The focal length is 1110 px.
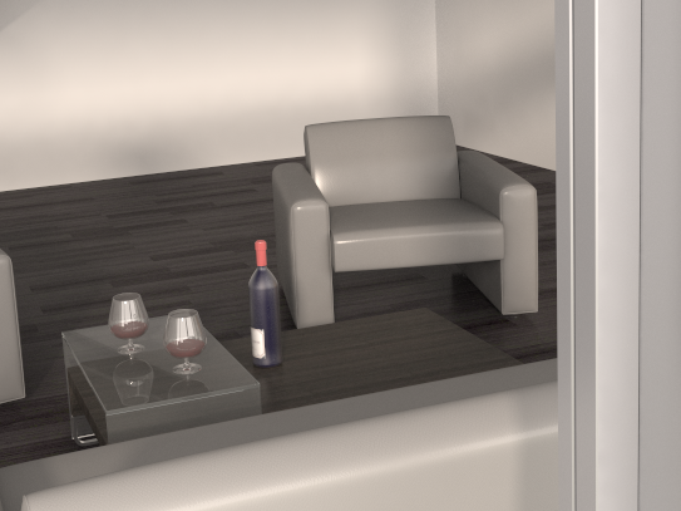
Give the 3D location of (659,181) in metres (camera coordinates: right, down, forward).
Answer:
(0.33, -0.08, 1.17)

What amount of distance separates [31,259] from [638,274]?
477 cm

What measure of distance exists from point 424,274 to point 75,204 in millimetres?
2781

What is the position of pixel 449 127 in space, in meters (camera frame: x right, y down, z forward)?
(0.47, -0.56, 4.84)

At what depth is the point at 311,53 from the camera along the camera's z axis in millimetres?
8082

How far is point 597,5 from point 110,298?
398 centimetres

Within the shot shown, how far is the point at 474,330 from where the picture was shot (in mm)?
4273

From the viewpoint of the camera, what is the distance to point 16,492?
216 cm

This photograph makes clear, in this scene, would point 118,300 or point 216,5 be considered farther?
point 216,5

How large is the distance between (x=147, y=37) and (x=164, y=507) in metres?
6.44

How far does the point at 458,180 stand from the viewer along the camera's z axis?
481 cm

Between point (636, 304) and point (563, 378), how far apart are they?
0.12 m

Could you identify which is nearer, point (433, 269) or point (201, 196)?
point (433, 269)

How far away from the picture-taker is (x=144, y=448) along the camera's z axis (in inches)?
91.7

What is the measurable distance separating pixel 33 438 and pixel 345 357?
1.01m

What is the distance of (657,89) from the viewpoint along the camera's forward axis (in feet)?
3.76

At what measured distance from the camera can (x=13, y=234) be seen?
615 centimetres

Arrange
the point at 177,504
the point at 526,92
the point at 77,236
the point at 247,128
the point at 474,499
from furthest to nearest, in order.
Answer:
the point at 247,128, the point at 526,92, the point at 77,236, the point at 474,499, the point at 177,504

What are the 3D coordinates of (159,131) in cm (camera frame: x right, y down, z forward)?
(-128, -88, 776)

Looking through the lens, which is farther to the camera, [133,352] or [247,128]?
[247,128]

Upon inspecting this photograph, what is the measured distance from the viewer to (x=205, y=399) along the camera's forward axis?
9.22 ft

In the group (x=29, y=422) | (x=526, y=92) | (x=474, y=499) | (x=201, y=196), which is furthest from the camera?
(x=526, y=92)

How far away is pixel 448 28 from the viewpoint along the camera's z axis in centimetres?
825
